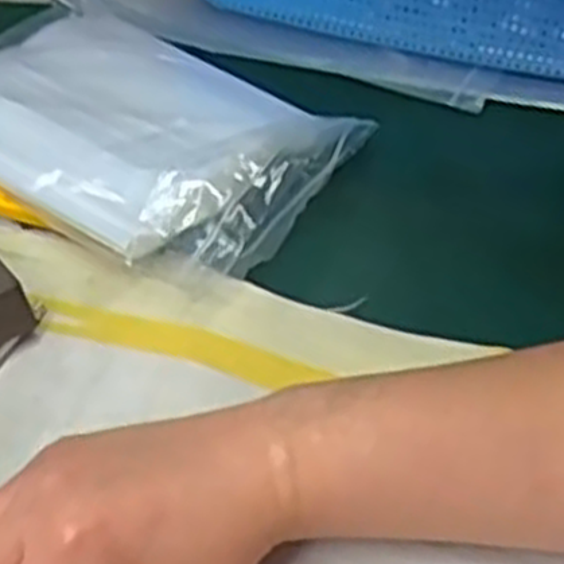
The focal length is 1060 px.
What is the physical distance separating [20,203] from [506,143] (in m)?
0.24

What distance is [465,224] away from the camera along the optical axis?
19.70 inches

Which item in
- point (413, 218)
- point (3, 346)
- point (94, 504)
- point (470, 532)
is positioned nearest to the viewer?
point (94, 504)

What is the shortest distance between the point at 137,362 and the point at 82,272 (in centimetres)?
6.4

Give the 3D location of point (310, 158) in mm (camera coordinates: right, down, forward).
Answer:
(13, -59, 514)

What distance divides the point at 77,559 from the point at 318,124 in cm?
27.4

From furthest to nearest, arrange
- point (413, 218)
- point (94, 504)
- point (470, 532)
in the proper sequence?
point (413, 218), point (470, 532), point (94, 504)

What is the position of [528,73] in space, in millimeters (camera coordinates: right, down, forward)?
(124, -105, 546)

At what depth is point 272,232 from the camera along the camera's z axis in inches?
18.95

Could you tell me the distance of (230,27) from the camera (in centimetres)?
59.5

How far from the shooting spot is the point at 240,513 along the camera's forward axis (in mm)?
336

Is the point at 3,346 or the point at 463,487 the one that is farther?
the point at 3,346

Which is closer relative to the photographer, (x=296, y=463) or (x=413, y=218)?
(x=296, y=463)

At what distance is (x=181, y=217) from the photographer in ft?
1.52

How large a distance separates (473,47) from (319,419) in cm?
27.1

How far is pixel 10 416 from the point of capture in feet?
1.45

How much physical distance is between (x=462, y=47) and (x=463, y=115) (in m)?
0.04

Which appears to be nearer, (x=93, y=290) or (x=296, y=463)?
(x=296, y=463)

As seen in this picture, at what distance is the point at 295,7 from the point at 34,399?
0.856ft

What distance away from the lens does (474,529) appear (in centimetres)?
35.4

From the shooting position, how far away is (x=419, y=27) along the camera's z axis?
55.6cm

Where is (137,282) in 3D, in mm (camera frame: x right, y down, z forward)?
(-65, 0, 474)

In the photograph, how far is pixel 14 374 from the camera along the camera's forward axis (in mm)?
456
